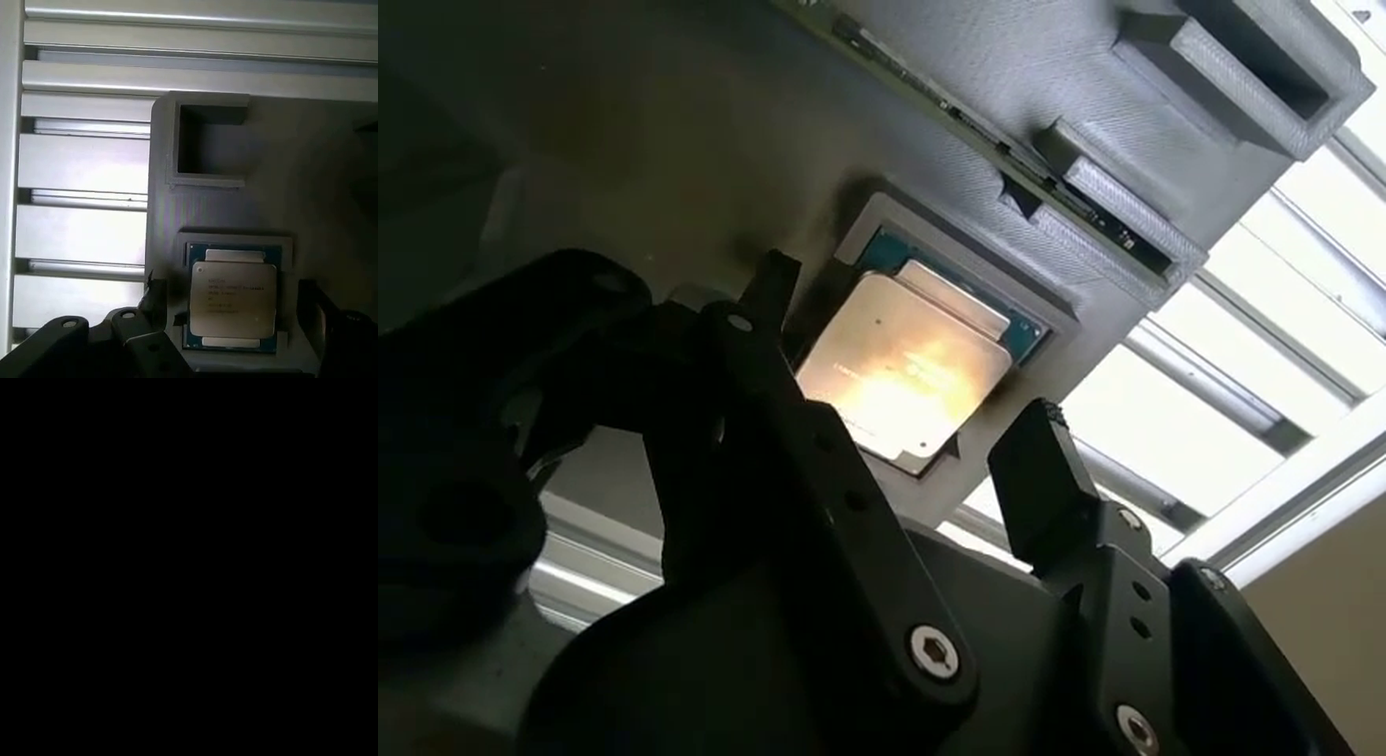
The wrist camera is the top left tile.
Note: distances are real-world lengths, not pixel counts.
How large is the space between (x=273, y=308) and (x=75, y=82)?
0.159 meters

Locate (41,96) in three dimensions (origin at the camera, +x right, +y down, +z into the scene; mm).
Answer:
(-81, -51, 177)

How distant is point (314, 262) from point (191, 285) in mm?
67

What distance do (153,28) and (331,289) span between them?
171mm

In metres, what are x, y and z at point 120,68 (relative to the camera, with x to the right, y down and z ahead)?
(-0.037, -0.066, 0.173)

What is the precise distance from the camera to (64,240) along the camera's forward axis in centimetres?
17.8

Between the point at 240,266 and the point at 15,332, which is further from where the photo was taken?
the point at 15,332

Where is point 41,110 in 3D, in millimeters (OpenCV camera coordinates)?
(-81, -44, 177)

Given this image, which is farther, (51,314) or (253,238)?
(51,314)

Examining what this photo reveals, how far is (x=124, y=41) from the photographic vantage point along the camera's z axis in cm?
17.3

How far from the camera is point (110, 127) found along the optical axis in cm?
17.5

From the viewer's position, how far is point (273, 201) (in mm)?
162

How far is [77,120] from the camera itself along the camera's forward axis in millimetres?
176

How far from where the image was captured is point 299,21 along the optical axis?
16.5cm

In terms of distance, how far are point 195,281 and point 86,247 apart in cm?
6.7

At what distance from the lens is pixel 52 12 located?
175 millimetres

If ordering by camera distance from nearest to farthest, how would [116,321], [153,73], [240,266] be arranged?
[116,321] → [240,266] → [153,73]

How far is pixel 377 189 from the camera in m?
0.158

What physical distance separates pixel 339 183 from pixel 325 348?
8.5 cm

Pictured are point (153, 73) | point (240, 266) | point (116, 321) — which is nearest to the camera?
point (116, 321)

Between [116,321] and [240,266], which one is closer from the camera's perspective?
[116,321]

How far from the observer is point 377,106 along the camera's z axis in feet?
0.528

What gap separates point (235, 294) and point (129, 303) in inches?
2.50
